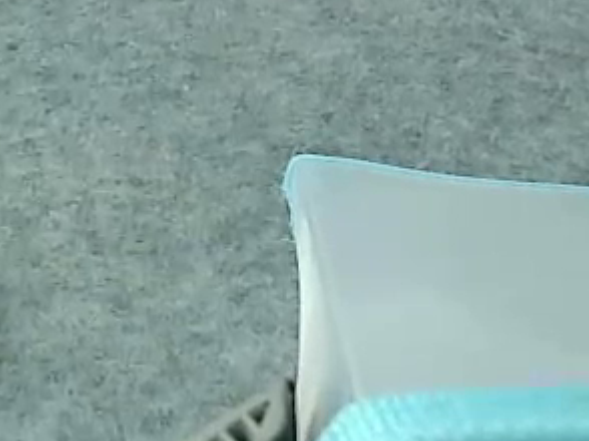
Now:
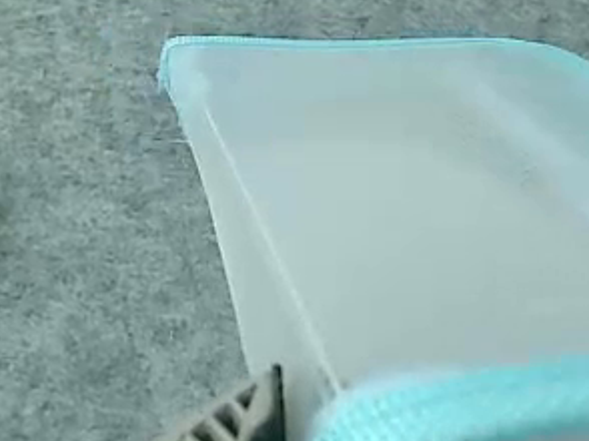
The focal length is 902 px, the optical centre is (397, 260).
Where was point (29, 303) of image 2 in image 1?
[23, 404]
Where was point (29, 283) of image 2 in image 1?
[22, 385]
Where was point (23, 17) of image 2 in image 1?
[11, 141]
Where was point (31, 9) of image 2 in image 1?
[18, 133]
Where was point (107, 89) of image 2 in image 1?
[91, 199]
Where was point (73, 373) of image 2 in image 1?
out of view
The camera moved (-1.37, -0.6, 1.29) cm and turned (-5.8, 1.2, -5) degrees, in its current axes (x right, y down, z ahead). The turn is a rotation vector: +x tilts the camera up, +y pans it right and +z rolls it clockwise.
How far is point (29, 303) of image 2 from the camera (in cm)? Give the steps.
Same point in image 1: (23, 404)
Lens distortion: small
Corrected for the turn = (23, 404) rotated by (5.8, -1.2, 5) degrees = (-3, 279)
Shift in x = -3 - 29 = -32 px
Pixels from centre = -3 - 397 = -400 px
Depth = (focal length * move right - pixels from centre * move ahead) / shift = (902 * (-1.37) - (-400) * 1.29) / (-32) = (-1235.74 - (-516)) / (-32) = -719.74 / (-32) = 22.5 cm
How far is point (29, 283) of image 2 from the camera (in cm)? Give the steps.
Same point in image 1: (22, 385)
Lens distortion: small
Corrected for the turn = (22, 385) rotated by (5.8, -1.2, 5) degrees = (-3, 260)
Shift in x = -3 - 29 = -32 px
Pixels from centre = -3 - 397 = -400 px
Depth = (focal length * move right - pixels from centre * move ahead) / shift = (902 * (-1.37) - (-400) * 1.29) / (-32) = (-1235.74 - (-516)) / (-32) = -719.74 / (-32) = 22.5 cm
